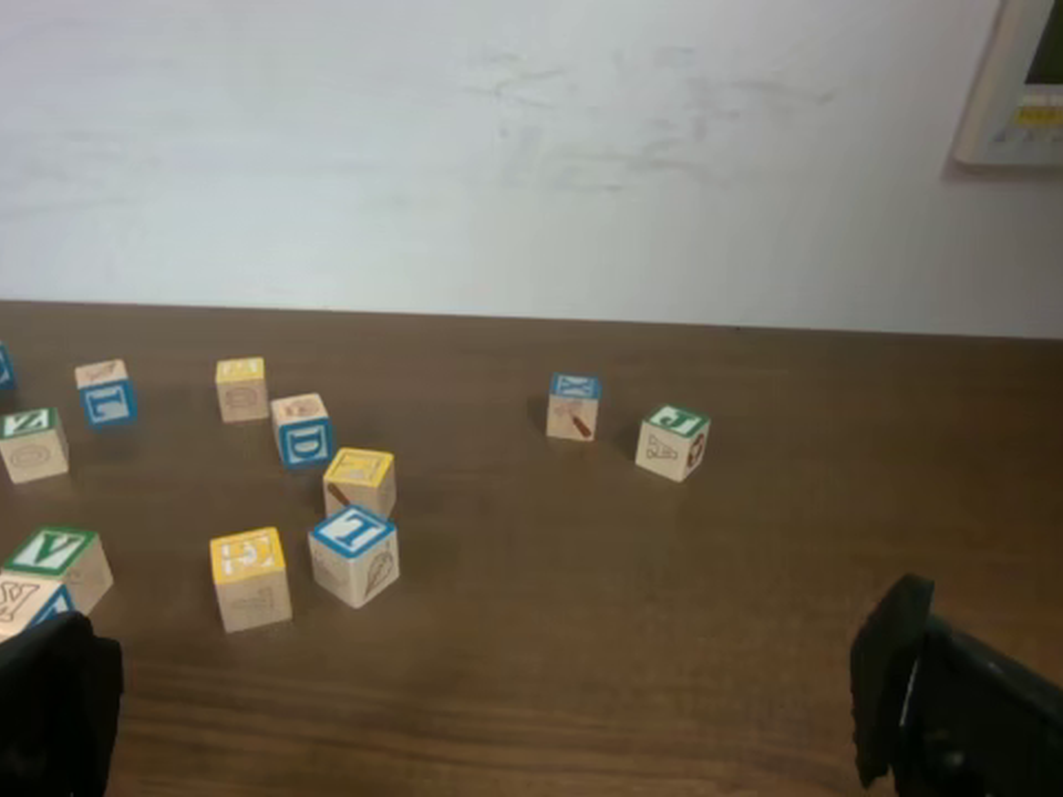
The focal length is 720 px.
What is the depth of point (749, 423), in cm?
49.0
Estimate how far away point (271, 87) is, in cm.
56.3
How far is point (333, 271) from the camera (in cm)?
63.6
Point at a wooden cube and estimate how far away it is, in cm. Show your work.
Pixel: (246, 554)
Edge pixels: (241, 535), (261, 626)
Size in the image = √((261 − 241)² + (626 − 535)²) = 93 px
Real size ≈ 4.2 cm
Distance = focal length × real size / size in the image = 720 × 4.2 / 93 = 32.5 cm
